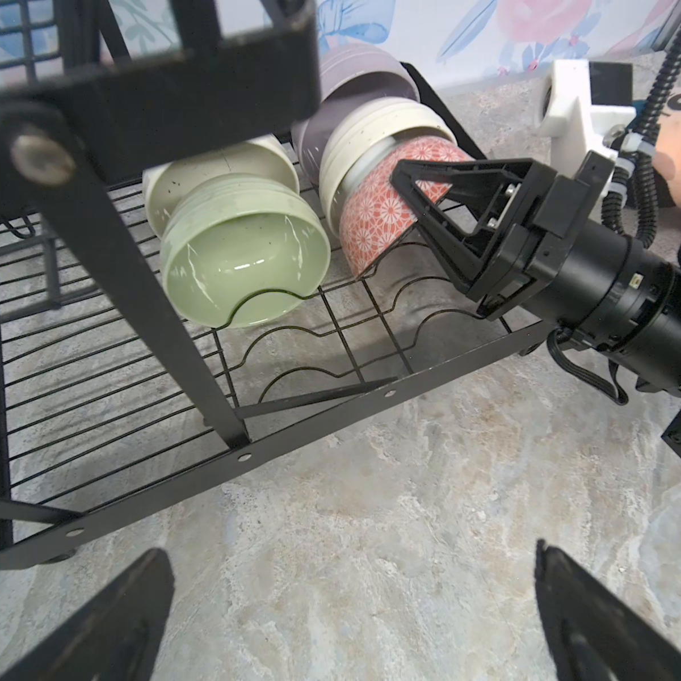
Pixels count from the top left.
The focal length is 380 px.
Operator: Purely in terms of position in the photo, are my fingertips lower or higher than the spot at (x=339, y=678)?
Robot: Higher.
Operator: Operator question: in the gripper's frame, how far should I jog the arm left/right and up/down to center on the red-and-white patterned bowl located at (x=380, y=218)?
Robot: 0.6 inches right, 1.8 inches up.
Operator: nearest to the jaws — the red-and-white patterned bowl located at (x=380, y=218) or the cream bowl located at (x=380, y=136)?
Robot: The red-and-white patterned bowl.
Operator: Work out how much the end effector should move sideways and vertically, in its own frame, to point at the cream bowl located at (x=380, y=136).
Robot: 0.6 inches right, 3.6 inches up.
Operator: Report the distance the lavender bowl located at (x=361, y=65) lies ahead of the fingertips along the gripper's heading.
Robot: 11.0 inches.
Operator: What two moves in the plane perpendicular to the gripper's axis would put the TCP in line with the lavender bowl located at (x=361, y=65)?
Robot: 0.2 inches right, 5.3 inches up.
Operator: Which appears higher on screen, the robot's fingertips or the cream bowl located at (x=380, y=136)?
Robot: The cream bowl located at (x=380, y=136).
